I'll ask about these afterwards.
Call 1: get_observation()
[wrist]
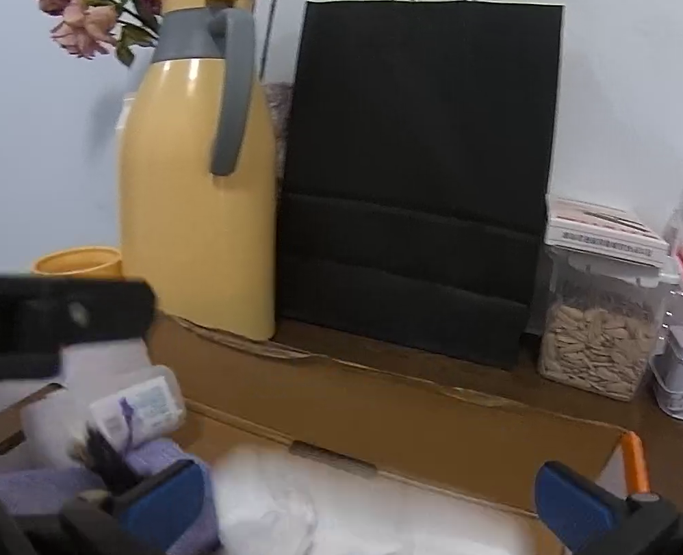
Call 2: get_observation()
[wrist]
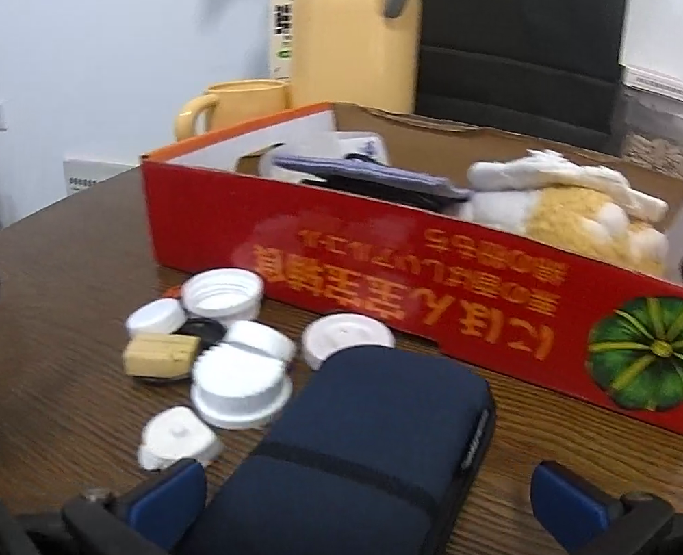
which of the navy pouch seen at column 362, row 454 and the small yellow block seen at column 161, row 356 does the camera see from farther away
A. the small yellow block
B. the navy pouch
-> A
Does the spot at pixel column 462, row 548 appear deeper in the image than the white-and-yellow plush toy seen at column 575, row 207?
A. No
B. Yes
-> A
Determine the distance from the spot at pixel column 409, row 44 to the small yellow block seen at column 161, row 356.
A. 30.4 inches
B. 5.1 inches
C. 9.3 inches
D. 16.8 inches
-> D
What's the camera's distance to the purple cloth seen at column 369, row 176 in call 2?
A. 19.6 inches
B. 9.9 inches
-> B
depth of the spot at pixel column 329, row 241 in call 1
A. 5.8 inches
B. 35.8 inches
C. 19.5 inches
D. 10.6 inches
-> C
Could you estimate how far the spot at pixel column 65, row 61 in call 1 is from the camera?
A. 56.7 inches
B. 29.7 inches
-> B
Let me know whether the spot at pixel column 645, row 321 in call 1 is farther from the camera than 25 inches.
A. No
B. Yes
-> A
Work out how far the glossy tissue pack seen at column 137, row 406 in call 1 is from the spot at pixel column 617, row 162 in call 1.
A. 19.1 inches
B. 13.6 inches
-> A
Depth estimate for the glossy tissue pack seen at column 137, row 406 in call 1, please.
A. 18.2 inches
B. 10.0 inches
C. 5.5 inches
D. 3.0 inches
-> B
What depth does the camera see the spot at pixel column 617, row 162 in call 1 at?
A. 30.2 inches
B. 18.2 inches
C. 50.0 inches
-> B
